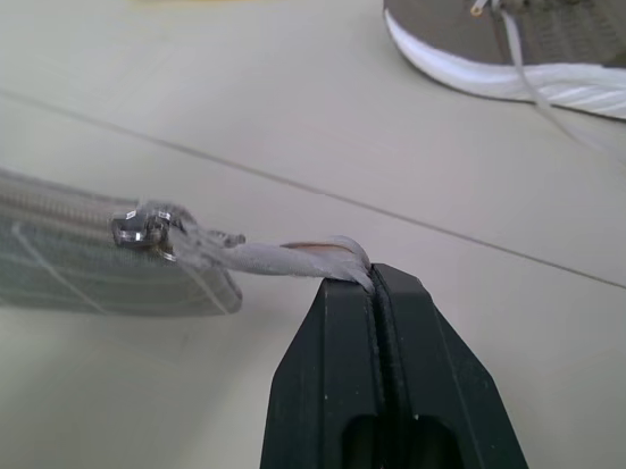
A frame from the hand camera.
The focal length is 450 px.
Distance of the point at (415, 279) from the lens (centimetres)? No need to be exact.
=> 8 centimetres
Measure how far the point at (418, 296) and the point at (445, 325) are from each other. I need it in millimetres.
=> 7 millimetres
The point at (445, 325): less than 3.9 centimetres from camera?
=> nope
